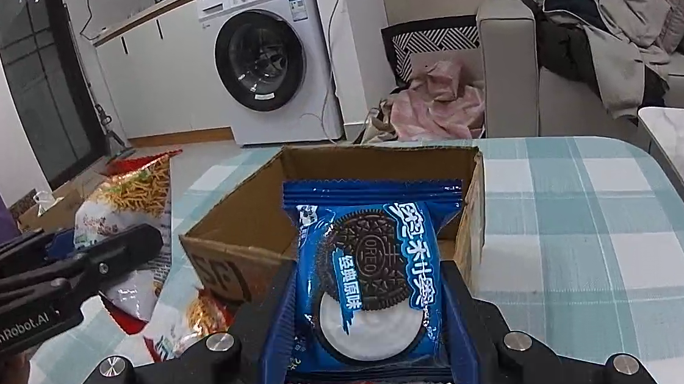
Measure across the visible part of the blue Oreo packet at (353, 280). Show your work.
Real size ≈ 4.2 cm
Edges: (295, 280), (441, 280)
Size in pixels = 441 - 295 = 146 px
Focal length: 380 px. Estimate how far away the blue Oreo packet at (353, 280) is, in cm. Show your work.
Distance = focal length × real size / size in pixels = 380 × 4.2 / 146 = 10.9 cm
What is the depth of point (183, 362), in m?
0.066
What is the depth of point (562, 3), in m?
1.250
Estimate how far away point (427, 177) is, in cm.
33.3
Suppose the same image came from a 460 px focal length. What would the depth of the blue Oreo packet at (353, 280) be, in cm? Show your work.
Distance = focal length × real size / size in pixels = 460 × 4.2 / 146 = 13.2 cm
